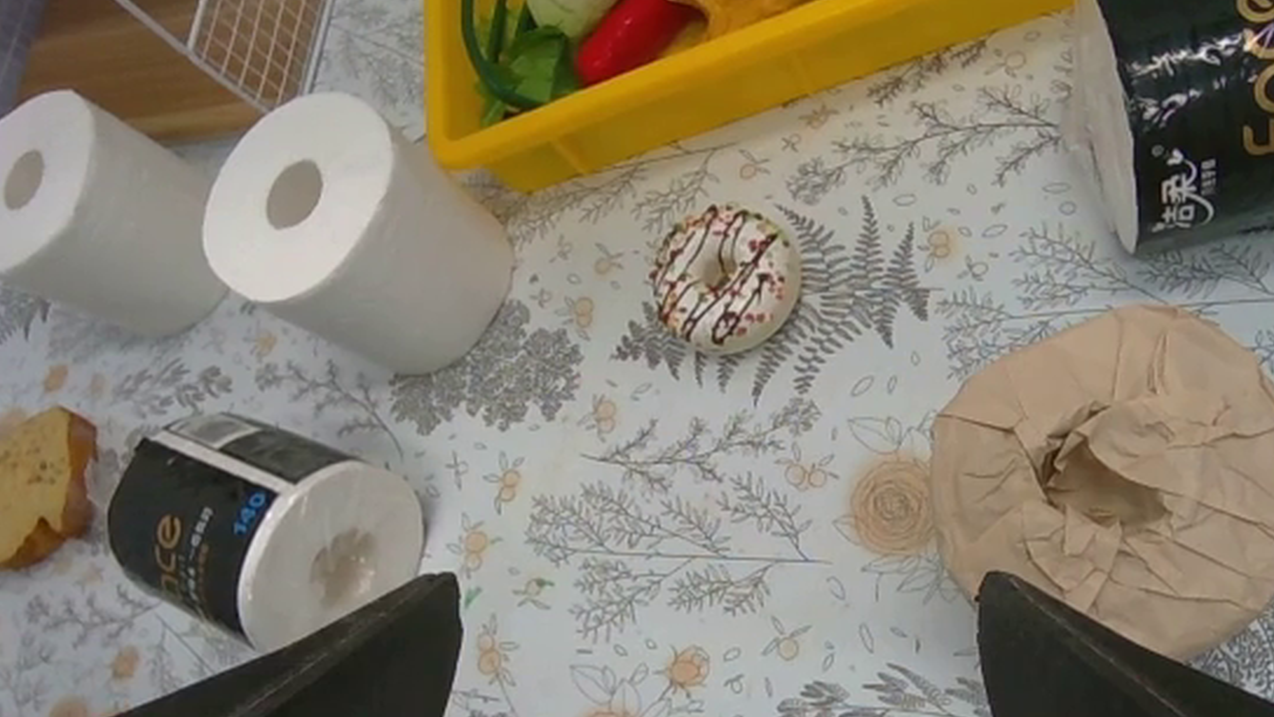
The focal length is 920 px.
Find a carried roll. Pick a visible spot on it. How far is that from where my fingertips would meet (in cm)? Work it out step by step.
Where the fingertips would meet: pixel (715, 597), depth ≈ 14.9 cm
Carried roll: pixel (268, 533), depth ≈ 38.7 cm
Ahead = object depth - fingertip depth = 38.7 - 14.9 = 23.8 cm
Right of the fingertips ≈ -19.2 cm
Down from the fingertips ≈ 0.4 cm
Distance = √(ahead² + right² + down²) = √(23.8² + (-19.2)² + 0.4²) = 30.6 cm
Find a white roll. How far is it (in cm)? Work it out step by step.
Location: (336, 223)
Opposite edges: (303, 324), (419, 149)
Size in the image = √((419 - 303)² + (324 - 149)²) = 210 px
True size ≈ 9.8 cm
Depth = focal length × true size / size in the image = 920 × 9.8 / 210 = 42.9 cm
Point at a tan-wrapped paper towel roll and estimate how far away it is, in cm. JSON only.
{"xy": [1122, 467], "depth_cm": 26.2}
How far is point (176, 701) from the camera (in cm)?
9.1
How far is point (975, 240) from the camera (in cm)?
41.0
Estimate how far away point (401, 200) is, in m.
0.415
